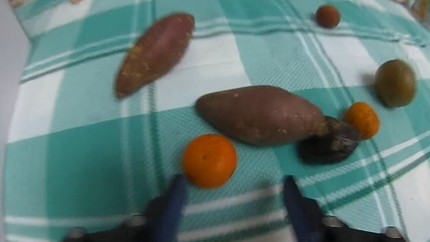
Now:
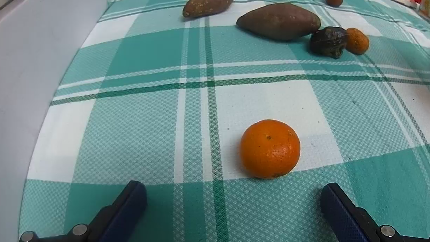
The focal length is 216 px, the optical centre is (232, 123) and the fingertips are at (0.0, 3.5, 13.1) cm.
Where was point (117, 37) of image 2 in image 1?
[41, 129]
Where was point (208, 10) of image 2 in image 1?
[151, 77]
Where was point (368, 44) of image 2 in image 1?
[378, 127]
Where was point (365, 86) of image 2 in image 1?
[364, 205]
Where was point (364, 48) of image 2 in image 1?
[373, 132]
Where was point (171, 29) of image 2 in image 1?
[103, 121]
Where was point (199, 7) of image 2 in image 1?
[136, 79]
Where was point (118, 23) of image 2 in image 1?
[42, 92]
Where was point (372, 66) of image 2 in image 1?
[375, 160]
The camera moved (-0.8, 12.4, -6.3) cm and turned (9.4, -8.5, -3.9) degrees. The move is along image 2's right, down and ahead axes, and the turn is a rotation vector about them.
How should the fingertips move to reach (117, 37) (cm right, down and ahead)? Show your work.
Same point in image 1: (41, 129)
Lens distortion: too large to triangulate
Depth: about 22.0 cm
Right of the camera: about -14.0 cm
Down from the camera: about -10.4 cm
From the fingertips = (right, down, depth) - fingertips = (-14.0, -10.4, 22.0) - (0.0, 3.5, 13.1) = (-14.0, -13.9, 8.9) cm
Between the fingers? no
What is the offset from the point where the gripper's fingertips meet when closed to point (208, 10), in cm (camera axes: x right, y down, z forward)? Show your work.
Same point in image 1: (151, 77)
Lens distortion: too large to triangulate
Depth: about 23.2 cm
Right of the camera: about -2.9 cm
Down from the camera: about -13.6 cm
From the fingertips = (right, down, depth) - fingertips = (-2.9, -13.6, 23.2) - (0.0, 3.5, 13.1) = (-2.9, -17.1, 10.1) cm
Between the fingers? no
